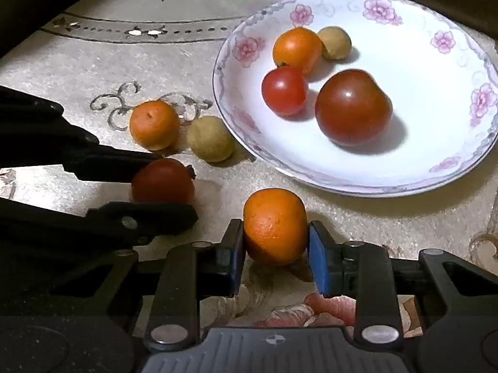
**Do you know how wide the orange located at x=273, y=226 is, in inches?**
0.9 inches.

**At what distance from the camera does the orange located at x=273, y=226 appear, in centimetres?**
13.1 centimetres.

